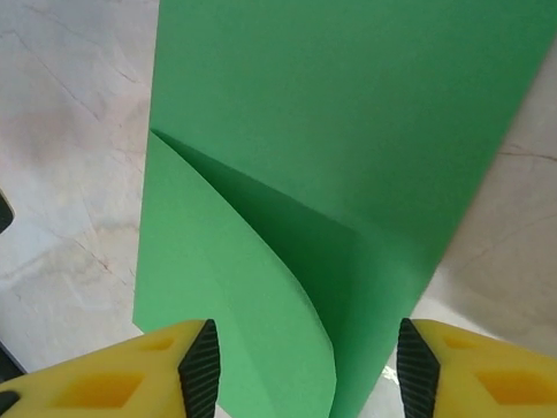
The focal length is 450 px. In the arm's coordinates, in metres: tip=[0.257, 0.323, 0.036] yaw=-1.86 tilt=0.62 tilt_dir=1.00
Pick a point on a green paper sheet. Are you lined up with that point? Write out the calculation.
Green paper sheet: pixel (353, 43)
Going straight down, the gripper lands at: (365, 286)
Offset right in the image ≈ -0.004 m
Offset up in the image ≈ 0.058 m
Image right, in the arm's axes = (cos(yaw), sin(yaw)) = (cos(-1.86), sin(-1.86)) = (-0.285, -0.958)
Image up, in the arm's axes = (-sin(yaw), cos(yaw)) = (0.958, -0.285)
Move = offset right × image right + offset up × image up = -0.004 × (-0.285, -0.958) + 0.058 × (0.958, -0.285) = (0.057, -0.013) m
New position = tip + move = (0.257, 0.323) + (0.057, -0.013) = (0.314, 0.310) m
Distance to move = √(0.057² + (-0.013)²) = 0.058 m
Lined up (within 0.02 m)? 0.058 ≥ 0.02, so no
